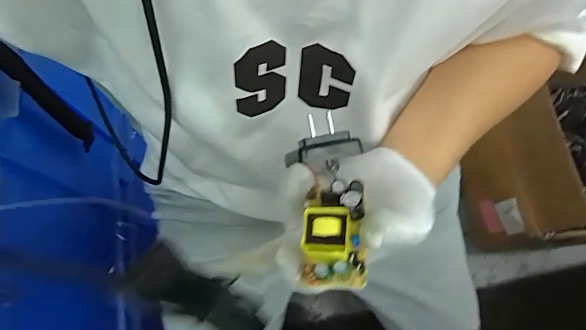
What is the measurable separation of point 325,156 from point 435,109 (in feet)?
0.46

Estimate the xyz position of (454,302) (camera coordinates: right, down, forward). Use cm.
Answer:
(22.2, 18.9, 53.7)

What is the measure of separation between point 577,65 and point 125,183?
0.65m

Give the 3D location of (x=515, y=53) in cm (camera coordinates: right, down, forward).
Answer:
(19.0, -9.5, 33.4)

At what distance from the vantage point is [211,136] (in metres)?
0.32

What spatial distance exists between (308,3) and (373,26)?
1.57 inches

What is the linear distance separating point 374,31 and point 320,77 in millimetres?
61

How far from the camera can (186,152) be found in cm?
39.8

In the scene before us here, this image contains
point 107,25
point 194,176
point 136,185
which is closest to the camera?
point 107,25

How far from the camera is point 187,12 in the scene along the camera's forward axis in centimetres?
21.9

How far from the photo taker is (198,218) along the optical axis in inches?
18.87

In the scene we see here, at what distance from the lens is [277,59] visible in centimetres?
26.7

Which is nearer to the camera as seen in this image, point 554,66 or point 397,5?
point 397,5

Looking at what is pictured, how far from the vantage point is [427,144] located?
0.33m

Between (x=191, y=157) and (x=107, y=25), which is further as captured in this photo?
(x=191, y=157)

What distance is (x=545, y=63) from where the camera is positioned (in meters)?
0.35

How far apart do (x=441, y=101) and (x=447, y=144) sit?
0.04 metres

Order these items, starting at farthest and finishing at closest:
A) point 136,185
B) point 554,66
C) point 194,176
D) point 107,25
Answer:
point 136,185 → point 194,176 → point 554,66 → point 107,25

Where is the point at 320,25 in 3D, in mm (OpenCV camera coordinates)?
(16, -84, 234)

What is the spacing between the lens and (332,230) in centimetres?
21.7

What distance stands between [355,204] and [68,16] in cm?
22.3

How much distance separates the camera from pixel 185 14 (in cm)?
22.1
